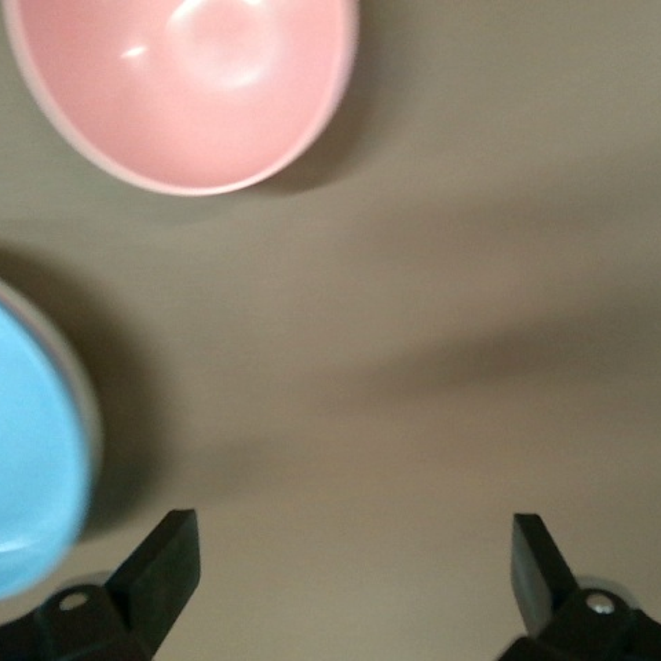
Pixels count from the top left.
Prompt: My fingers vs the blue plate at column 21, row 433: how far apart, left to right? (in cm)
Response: Left 19.8 centimetres.

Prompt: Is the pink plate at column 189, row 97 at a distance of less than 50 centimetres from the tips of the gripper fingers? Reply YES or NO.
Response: YES.

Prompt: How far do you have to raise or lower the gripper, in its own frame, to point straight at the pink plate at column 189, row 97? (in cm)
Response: Up 16.2 centimetres.

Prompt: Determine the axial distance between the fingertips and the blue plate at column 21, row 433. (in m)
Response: 0.134 metres.

